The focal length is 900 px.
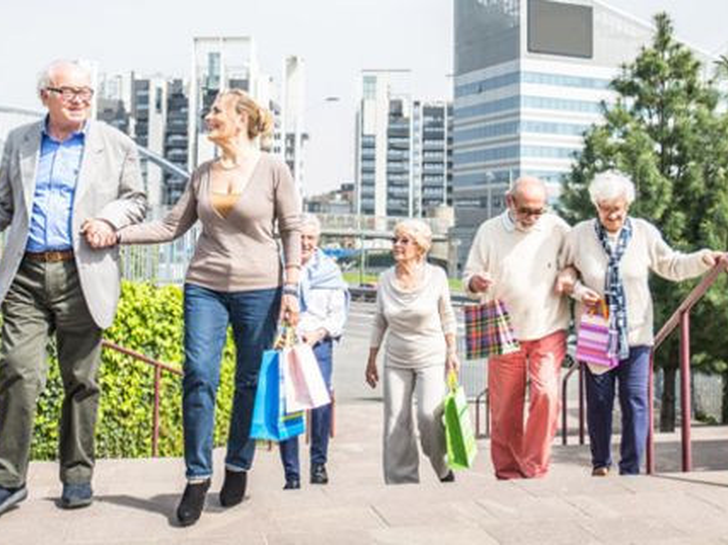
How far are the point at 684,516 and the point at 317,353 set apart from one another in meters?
2.46

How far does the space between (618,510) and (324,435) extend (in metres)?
2.39

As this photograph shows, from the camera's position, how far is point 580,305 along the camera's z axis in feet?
14.7

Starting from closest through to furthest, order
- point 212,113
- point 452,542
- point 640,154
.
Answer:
point 452,542 < point 212,113 < point 640,154

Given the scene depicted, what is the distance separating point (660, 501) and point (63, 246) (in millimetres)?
2485

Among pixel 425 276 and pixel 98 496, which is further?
pixel 425 276

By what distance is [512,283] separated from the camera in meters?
4.48

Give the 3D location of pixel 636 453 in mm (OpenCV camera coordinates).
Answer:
(1334, 888, 4418)

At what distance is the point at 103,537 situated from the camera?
2979 millimetres

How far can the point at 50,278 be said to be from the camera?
11.0 ft

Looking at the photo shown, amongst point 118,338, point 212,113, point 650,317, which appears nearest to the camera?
point 212,113

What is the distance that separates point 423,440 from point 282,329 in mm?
1327

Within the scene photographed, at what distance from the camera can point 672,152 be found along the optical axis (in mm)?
12466

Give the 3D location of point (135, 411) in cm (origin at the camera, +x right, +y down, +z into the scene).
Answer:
(-196, 119, 771)

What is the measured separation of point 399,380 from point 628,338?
1.14m

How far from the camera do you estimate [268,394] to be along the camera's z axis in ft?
11.5

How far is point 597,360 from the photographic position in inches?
173

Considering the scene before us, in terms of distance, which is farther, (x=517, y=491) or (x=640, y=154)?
(x=640, y=154)

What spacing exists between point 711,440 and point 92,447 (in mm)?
6858

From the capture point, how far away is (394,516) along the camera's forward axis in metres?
3.27

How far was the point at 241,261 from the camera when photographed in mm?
3420

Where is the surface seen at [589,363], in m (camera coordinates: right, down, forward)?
(1.11, 0.45, 4.45)

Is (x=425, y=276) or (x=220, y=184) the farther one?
(x=425, y=276)
